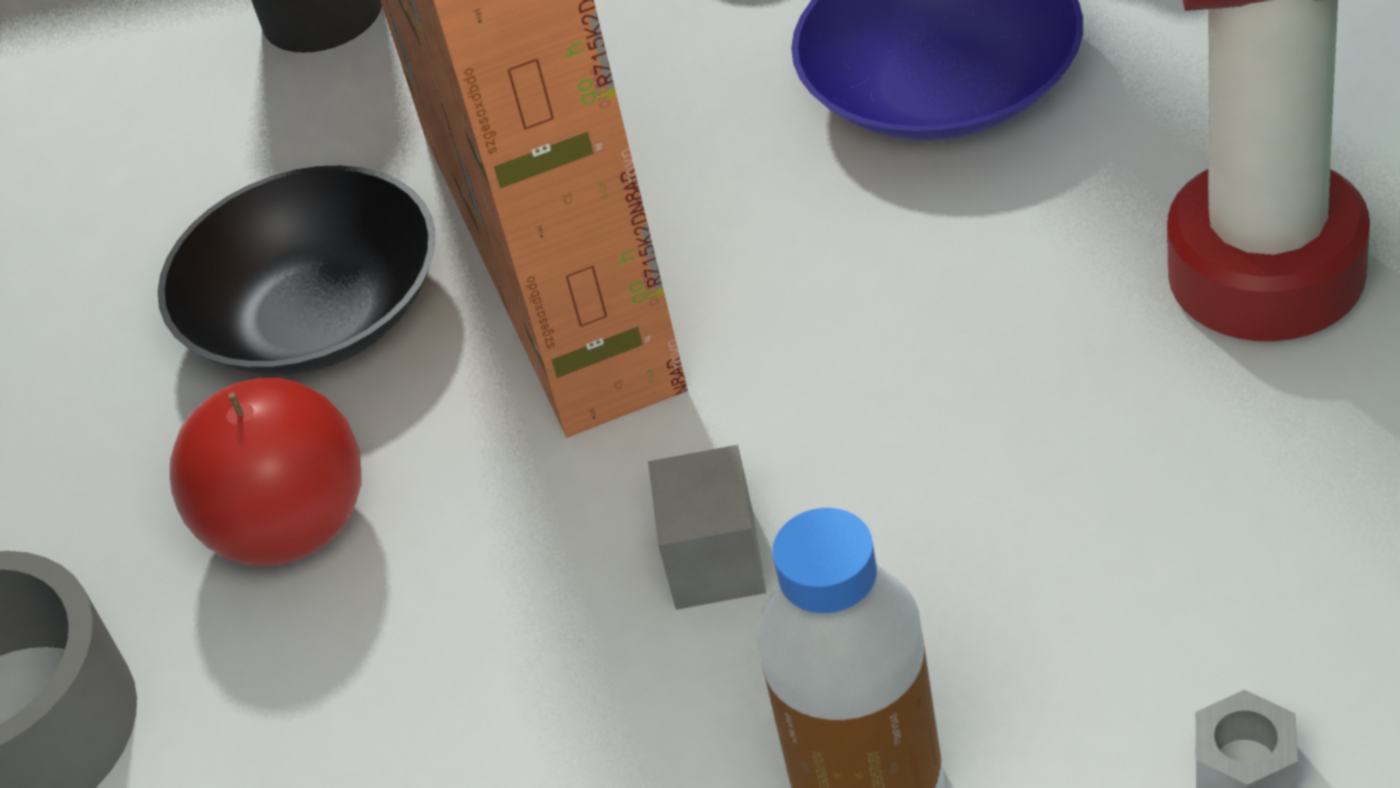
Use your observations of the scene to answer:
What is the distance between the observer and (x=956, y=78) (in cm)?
102.9

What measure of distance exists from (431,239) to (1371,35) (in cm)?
41.0

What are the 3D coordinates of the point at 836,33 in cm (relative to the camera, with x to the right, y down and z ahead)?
(6.0, -16.0, 104.5)

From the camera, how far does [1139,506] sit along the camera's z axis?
0.859m

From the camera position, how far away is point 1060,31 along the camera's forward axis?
1.016 m

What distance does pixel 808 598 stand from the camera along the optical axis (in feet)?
2.286

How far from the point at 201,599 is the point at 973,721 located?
0.987ft

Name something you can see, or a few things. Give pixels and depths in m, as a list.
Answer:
- bowl [934, 60]: 1.039 m

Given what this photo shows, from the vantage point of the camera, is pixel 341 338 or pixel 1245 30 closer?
pixel 1245 30

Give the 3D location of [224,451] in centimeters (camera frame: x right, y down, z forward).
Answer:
(-17.4, 2.1, 86.2)

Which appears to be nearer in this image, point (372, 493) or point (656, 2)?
point (372, 493)

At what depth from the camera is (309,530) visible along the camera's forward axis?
87.3 centimetres

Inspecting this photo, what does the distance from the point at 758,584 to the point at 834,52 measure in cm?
29.0

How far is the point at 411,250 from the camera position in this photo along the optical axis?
99.2cm

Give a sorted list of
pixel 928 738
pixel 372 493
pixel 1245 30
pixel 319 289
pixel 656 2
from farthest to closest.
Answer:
pixel 656 2, pixel 319 289, pixel 372 493, pixel 1245 30, pixel 928 738

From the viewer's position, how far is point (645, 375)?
0.918 metres

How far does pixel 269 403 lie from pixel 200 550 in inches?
3.17

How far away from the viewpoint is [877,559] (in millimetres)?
862
